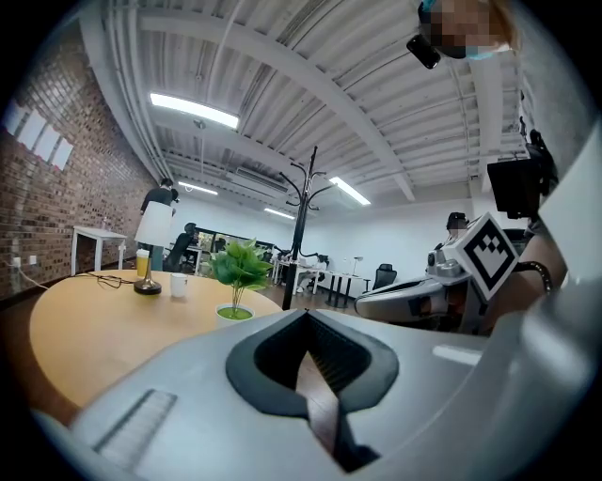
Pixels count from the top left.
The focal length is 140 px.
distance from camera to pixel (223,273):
12.7 in
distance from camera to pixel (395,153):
83.6 in
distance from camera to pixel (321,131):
80.5 in
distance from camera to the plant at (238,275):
13.0 in
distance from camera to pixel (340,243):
182.6 in
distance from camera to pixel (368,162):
101.1 in
